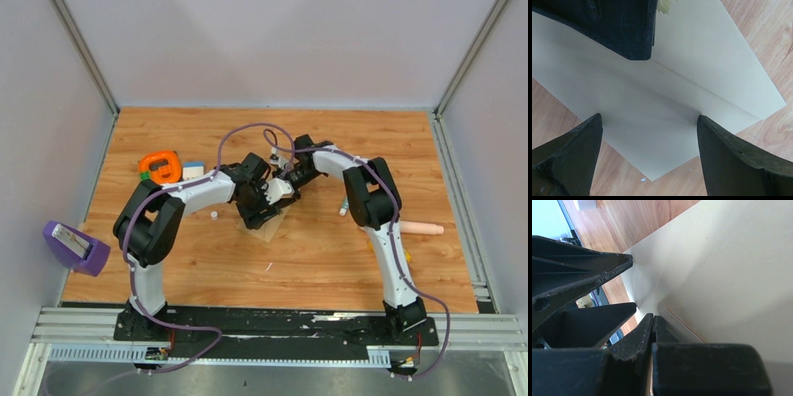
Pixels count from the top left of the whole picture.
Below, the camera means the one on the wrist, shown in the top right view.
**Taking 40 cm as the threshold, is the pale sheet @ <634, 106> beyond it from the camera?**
No.

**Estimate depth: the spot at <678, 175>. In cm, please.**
The depth is 17.8 cm.

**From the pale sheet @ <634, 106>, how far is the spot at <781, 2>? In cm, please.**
The distance is about 10.0 cm.

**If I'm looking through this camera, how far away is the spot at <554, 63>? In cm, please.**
That's 13.2 cm.

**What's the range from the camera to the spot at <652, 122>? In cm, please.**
The camera is 15.3 cm from the spot at <652, 122>.

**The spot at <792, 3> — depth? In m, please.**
About 0.121 m.

